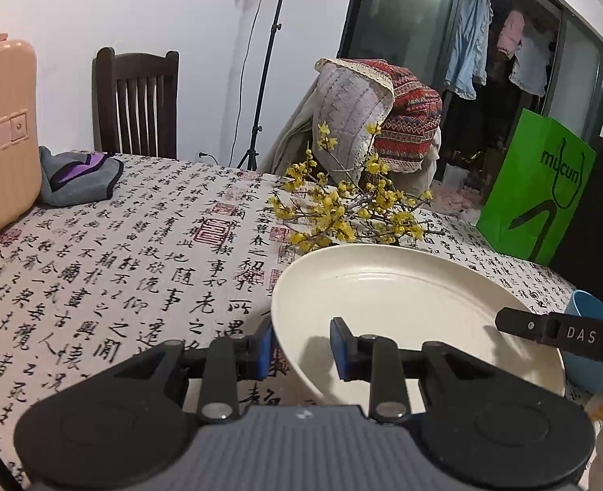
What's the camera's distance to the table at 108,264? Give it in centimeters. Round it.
Looking through the camera, the table at 108,264 is about 26 cm away.
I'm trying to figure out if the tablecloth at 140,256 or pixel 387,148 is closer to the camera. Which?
Looking at the tablecloth at 140,256 and pixel 387,148, what sits nearer the lens is the tablecloth at 140,256.
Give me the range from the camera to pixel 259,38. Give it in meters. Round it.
Pixel 259,38 has a depth from the camera of 1.30 m.
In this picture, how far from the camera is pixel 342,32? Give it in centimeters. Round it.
From the lens, pixel 342,32 is about 143 cm away.
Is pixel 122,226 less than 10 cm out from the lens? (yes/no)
no
